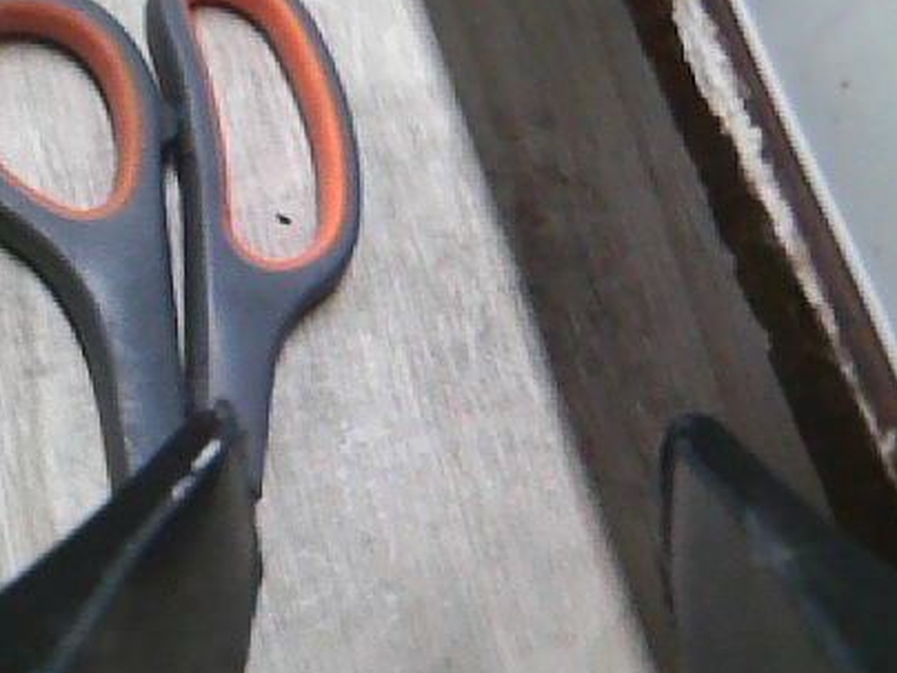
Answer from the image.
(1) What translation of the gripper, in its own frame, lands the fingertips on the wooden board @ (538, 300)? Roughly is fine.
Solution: right 2 centimeters, down 3 centimeters, forward 11 centimeters
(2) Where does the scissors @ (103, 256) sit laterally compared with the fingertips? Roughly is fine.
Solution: left 6 centimeters
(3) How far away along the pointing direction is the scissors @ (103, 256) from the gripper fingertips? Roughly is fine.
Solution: 7 centimeters
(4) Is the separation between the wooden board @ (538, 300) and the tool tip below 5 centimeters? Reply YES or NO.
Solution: NO
